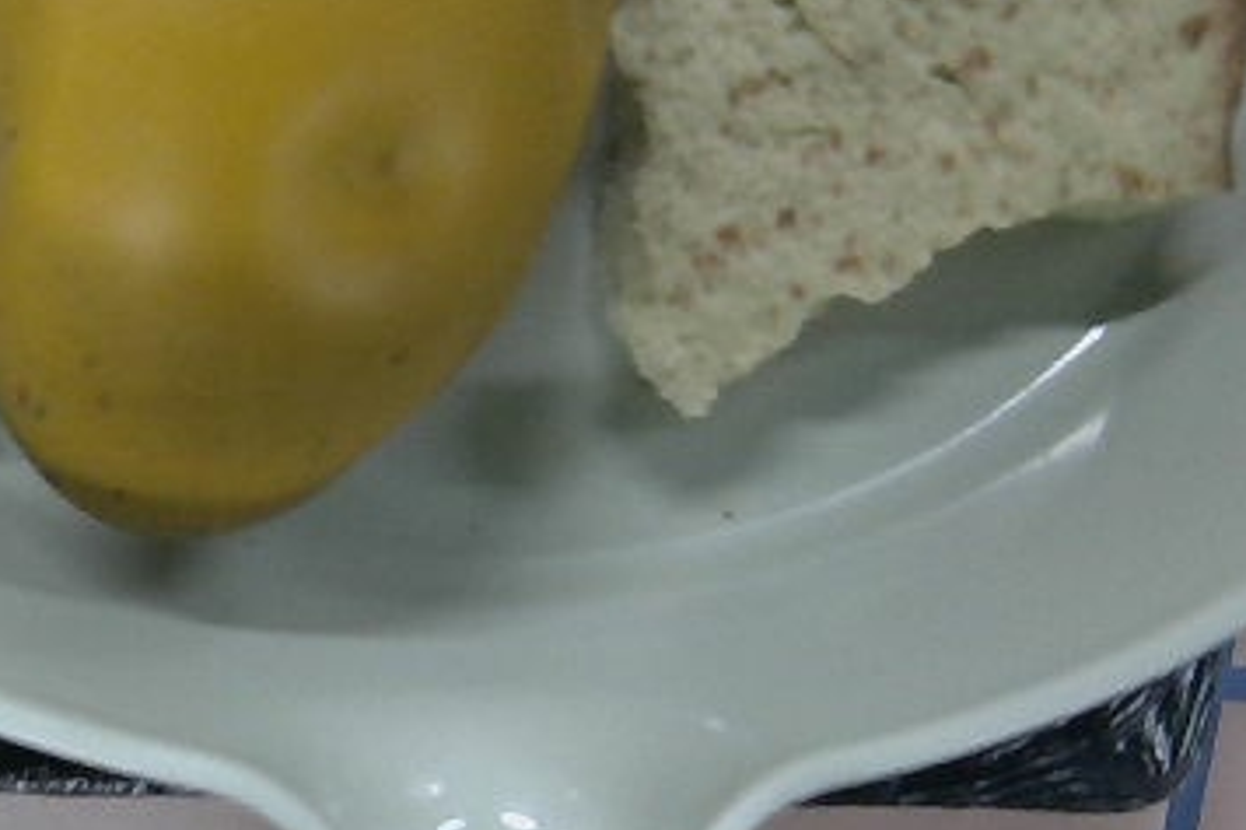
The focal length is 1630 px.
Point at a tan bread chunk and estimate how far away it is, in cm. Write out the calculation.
Pixel: (915, 26)
Edge pixels: (628, 110), (1233, 110)
Apparent span = 1233 - 628 = 605 px
Real span ≈ 6.1 cm
Distance = focal length × real span / apparent span = 1630 × 6.1 / 605 = 16.4 cm
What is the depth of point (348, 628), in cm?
17.3
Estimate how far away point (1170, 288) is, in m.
0.174
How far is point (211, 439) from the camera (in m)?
0.131
